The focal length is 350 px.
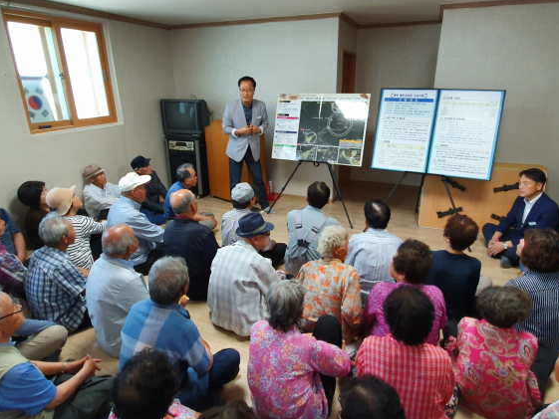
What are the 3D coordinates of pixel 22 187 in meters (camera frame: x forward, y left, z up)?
(3.42, 2.48, 0.21)

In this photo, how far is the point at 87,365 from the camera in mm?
1758

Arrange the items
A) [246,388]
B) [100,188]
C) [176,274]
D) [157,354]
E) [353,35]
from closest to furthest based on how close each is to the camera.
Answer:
[157,354], [176,274], [246,388], [100,188], [353,35]

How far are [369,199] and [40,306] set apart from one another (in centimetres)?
414

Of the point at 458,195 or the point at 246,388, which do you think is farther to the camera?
the point at 458,195

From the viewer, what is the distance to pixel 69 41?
4.09 metres

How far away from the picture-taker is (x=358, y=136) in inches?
162

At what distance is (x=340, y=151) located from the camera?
4.21 m

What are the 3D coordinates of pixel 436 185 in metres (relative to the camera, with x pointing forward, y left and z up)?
(4.07, -1.84, 0.28)

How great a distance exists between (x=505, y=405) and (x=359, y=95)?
334 cm

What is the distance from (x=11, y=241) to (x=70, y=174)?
48.6 inches

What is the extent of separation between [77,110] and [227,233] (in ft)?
9.05

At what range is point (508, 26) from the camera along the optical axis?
3658 millimetres

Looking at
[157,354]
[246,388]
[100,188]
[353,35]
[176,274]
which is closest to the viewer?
[157,354]

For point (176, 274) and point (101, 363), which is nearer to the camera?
point (176, 274)

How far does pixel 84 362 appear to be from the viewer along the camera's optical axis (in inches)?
72.5

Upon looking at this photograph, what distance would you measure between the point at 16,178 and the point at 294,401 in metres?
3.62

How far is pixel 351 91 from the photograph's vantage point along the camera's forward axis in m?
5.70

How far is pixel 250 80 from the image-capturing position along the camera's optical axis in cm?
445

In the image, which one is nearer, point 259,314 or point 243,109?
point 259,314

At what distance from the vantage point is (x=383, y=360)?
138 centimetres

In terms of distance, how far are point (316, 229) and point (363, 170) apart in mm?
3757

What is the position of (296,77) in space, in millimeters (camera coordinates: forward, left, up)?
(4871, -239, 1855)
